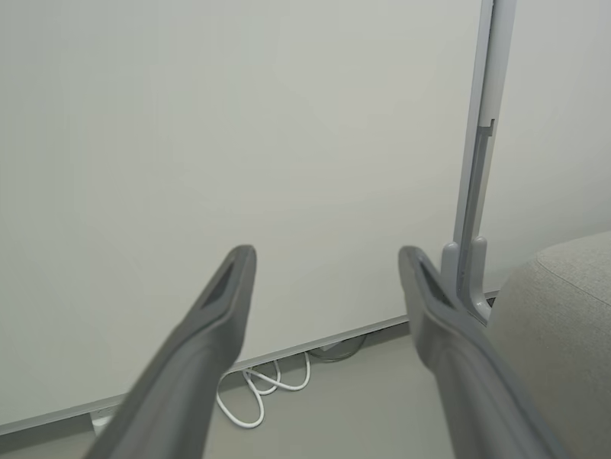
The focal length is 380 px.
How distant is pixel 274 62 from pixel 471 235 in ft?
1.825

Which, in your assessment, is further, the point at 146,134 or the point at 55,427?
the point at 55,427

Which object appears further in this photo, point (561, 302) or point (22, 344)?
point (22, 344)

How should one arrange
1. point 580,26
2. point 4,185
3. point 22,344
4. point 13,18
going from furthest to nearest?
point 580,26, point 22,344, point 4,185, point 13,18

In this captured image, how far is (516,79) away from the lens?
0.697 metres

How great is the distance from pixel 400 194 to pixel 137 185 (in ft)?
1.482

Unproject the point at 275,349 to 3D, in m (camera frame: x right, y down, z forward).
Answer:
(-0.058, 0.240, 0.756)

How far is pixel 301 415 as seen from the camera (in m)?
0.706

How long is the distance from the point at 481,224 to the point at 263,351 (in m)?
0.546

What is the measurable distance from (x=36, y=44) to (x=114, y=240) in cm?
27.0

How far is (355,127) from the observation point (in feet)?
2.081

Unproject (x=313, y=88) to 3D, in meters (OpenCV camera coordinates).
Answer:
(0.014, -0.223, 0.591)

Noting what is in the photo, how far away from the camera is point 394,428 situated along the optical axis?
66.0 centimetres

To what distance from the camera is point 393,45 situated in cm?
60.3

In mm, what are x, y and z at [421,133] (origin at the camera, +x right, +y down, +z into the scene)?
(216, -179, 679)

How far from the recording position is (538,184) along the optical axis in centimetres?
81.6

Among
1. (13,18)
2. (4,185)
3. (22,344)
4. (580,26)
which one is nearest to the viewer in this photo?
(13,18)

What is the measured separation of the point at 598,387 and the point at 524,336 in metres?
0.118

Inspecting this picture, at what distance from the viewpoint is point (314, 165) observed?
0.638 meters

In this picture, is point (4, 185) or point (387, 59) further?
point (387, 59)

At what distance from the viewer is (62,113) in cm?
50.7

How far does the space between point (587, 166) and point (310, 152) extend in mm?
704

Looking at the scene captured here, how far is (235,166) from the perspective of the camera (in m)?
0.599
